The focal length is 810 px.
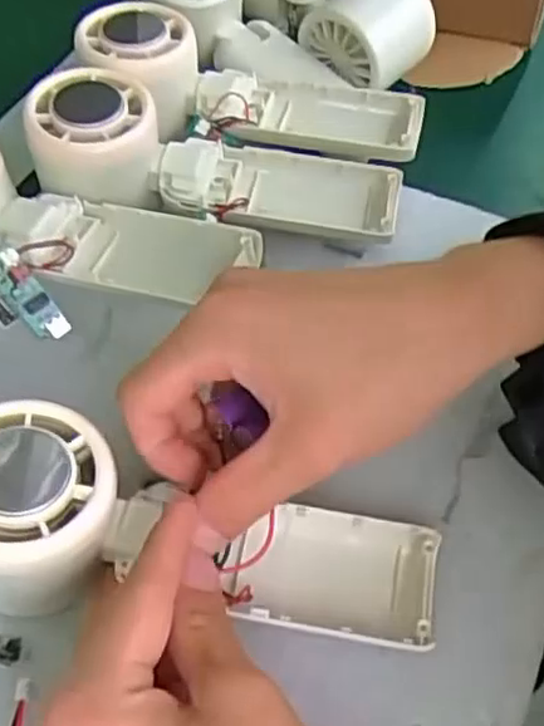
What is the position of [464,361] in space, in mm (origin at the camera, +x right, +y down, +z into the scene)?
(59, -1, 247)

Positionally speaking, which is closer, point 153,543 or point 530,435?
point 153,543

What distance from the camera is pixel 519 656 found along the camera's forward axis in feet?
0.867

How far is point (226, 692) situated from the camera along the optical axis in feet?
0.679

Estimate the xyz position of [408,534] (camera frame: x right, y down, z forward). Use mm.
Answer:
(48, 60, 282)

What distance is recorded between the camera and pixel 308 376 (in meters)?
0.245

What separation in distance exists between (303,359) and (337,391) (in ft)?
0.047

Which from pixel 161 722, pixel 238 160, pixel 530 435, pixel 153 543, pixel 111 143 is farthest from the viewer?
pixel 238 160

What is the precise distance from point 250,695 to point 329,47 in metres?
0.332

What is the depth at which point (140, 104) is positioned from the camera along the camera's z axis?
1.187 ft

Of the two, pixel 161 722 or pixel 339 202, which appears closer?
pixel 161 722

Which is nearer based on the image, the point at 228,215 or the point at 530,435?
the point at 530,435

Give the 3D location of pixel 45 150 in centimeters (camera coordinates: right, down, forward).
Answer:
(-9.5, -9.0, 34.9)

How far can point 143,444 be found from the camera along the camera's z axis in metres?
0.263

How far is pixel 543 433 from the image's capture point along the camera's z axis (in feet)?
0.885

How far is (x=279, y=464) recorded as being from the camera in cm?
25.0

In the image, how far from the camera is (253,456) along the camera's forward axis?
0.822 feet

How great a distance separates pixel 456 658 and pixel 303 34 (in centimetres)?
32.4

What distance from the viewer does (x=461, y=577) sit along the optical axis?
279 mm

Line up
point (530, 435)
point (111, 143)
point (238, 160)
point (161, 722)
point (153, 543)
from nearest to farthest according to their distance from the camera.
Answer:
point (161, 722) < point (153, 543) < point (530, 435) < point (111, 143) < point (238, 160)

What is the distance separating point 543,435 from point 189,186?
186 millimetres

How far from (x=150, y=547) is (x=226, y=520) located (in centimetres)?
2.9

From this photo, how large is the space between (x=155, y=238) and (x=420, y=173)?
0.134 m
